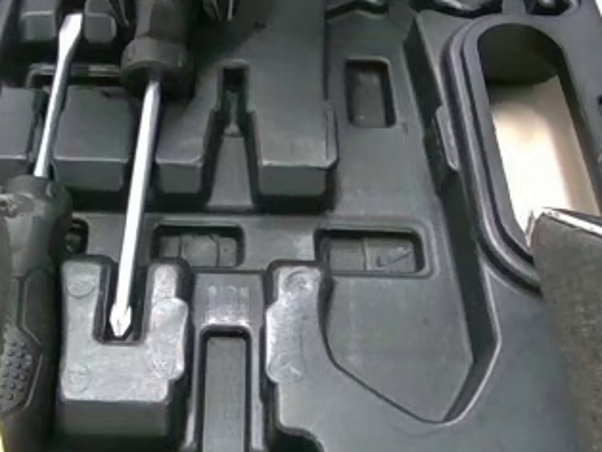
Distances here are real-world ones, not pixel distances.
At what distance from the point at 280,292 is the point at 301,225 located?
0.030 meters

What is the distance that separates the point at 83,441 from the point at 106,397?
0.43 inches

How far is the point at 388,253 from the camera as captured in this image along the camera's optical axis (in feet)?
0.654

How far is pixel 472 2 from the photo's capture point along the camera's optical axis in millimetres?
252

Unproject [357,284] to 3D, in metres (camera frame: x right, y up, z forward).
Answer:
(0.013, -0.014, 0.183)

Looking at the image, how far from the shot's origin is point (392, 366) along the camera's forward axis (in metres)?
0.168

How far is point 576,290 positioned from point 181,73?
0.139 metres

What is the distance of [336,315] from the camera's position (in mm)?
176

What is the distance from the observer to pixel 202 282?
0.180 m

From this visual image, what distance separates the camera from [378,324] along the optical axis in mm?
176

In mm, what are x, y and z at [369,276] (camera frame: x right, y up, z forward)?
(16, -12, 186)

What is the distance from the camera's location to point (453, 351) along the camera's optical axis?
17.3 centimetres

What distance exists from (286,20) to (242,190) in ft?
0.204

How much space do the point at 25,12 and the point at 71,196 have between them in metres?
0.073

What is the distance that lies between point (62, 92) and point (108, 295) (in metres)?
0.068

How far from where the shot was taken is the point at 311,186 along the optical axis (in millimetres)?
198

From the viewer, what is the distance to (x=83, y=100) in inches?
8.12

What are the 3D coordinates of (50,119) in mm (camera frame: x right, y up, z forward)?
(-68, 29, 200)

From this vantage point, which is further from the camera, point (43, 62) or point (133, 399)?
point (43, 62)

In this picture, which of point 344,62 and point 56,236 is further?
point 344,62

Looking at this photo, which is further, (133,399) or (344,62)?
(344,62)
